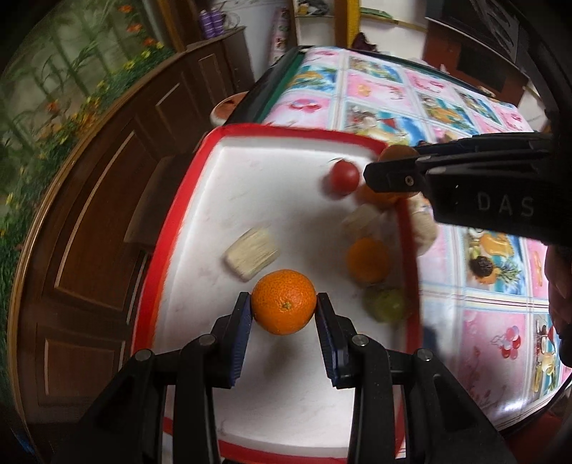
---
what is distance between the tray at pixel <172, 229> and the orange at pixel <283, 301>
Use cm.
Roughly 12.1 centimetres in a straight line.
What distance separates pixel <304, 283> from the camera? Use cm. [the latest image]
Pixel <304, 283> sits about 11.1 centimetres away.
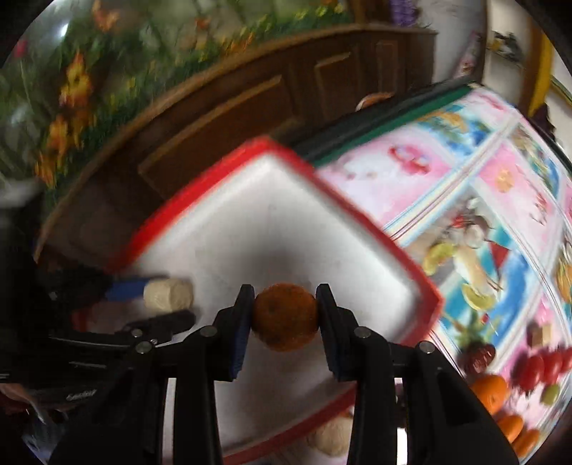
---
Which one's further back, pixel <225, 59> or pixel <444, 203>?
Looks like pixel <225, 59>.
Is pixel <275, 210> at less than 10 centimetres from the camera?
nope
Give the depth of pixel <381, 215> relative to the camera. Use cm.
Maybe 16.5 centimetres.
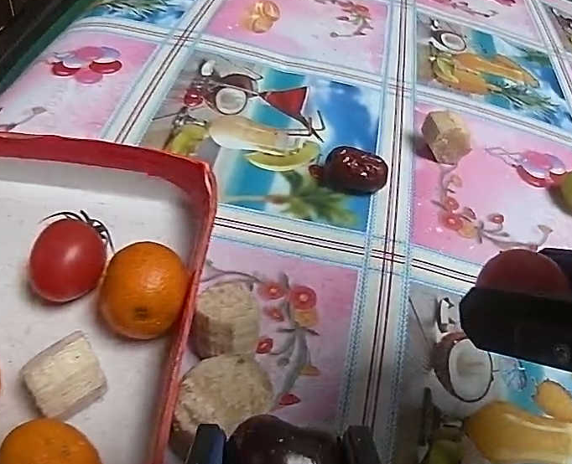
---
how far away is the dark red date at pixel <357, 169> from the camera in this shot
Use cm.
Estimated at 24.5 centimetres.
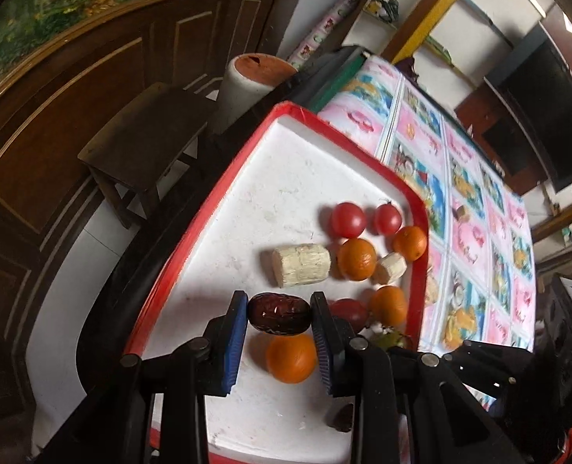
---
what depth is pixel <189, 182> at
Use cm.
19.5 centimetres or so.
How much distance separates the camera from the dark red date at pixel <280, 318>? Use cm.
I'd say 10.6 centimetres.
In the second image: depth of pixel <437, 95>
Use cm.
It's about 23.2 centimetres away.
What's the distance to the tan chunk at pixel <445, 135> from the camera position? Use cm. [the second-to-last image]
Close to 26.5 centimetres.
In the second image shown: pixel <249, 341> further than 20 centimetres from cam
nope
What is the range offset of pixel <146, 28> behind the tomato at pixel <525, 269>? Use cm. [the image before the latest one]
18.4 centimetres more distance.
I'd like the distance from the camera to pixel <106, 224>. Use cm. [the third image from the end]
68.4 centimetres.
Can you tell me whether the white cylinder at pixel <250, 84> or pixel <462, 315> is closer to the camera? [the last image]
That would be pixel <462, 315>.
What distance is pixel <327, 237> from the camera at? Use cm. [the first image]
18.1 centimetres from the camera.
